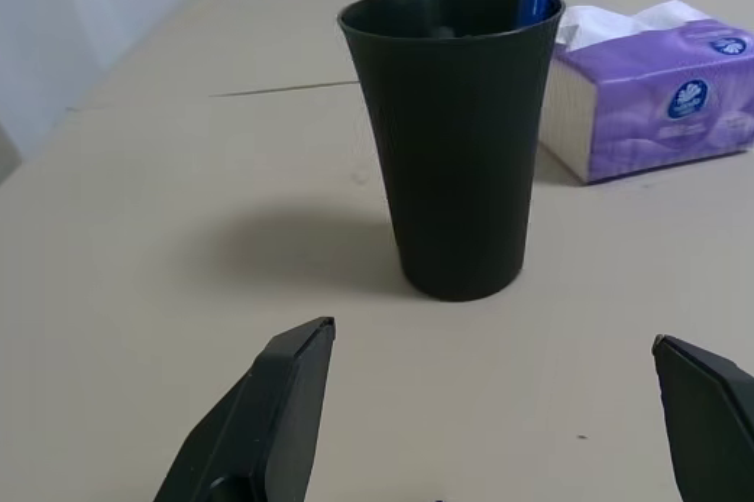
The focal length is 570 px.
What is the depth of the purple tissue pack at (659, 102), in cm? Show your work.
Actual size ≈ 7.7 cm
Opposite edges: (648, 30), (670, 164)
Size in pixels = √((670 − 648)² + (164 − 30)²) = 136 px
Distance = focal length × actual size ÷ size in pixels = 570 × 7.7 ÷ 136 = 32.3 cm
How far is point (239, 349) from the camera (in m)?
0.251
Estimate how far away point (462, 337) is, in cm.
24.9
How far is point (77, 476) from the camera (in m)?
0.206
